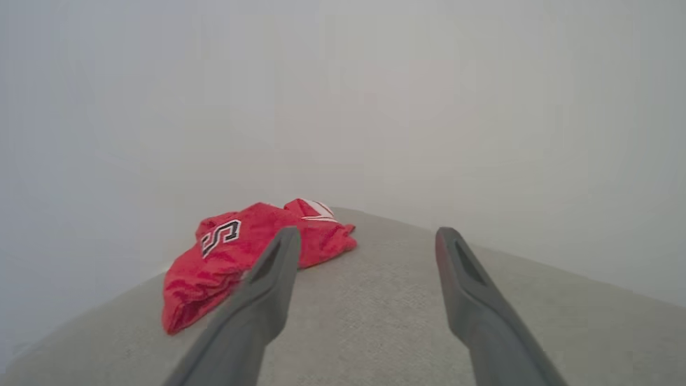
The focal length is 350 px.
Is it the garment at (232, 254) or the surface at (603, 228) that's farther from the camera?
My answer is the surface at (603, 228).

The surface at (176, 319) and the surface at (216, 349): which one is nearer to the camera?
The nearer one is the surface at (216, 349).

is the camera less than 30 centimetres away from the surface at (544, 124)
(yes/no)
no

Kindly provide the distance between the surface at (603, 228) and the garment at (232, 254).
It's about 49 centimetres.

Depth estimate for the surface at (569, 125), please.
45 centimetres.

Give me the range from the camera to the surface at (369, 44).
Around 63 centimetres.

